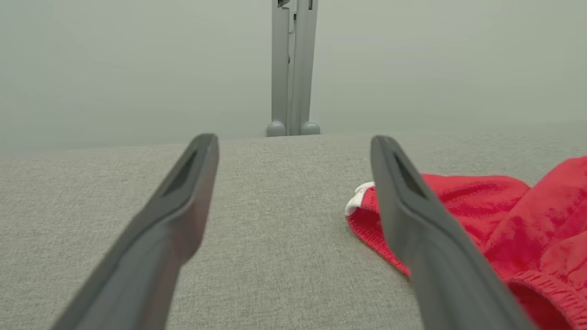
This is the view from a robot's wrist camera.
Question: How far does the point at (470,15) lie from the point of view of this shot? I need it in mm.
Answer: 733

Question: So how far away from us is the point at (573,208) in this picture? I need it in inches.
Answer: 10.6

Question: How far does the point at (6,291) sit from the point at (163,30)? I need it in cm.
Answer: 51.1

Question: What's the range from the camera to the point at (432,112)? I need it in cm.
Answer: 83.6

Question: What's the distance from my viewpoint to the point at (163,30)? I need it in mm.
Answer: 645

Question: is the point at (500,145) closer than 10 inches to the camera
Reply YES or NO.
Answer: NO

